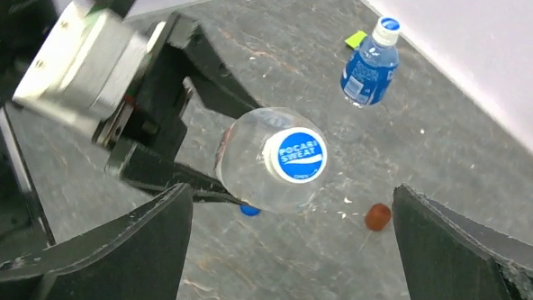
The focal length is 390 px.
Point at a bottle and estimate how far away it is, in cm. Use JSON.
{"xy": [273, 148], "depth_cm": 20.0}
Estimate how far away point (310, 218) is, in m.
0.531
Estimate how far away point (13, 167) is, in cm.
50.5
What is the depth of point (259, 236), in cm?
50.5
